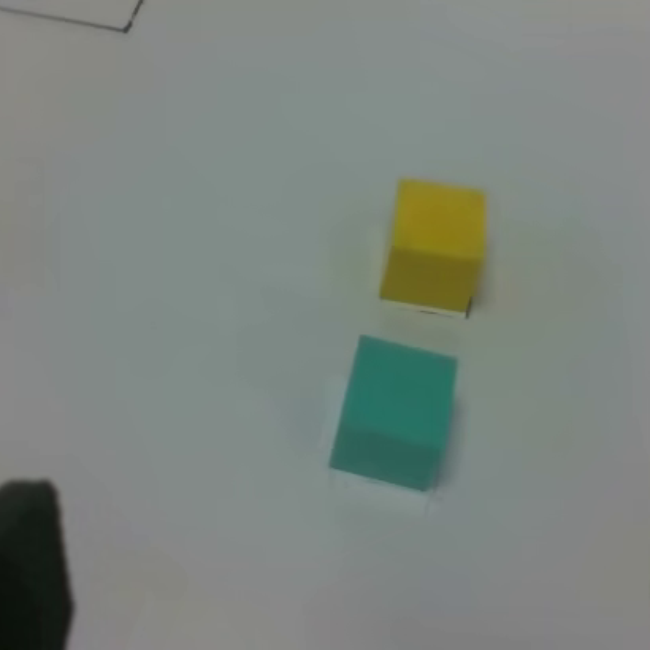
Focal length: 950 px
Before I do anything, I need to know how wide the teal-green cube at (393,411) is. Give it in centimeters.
4
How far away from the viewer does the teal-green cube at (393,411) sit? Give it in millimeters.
357
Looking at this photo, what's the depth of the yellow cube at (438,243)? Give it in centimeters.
41
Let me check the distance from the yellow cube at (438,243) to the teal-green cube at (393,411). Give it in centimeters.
9
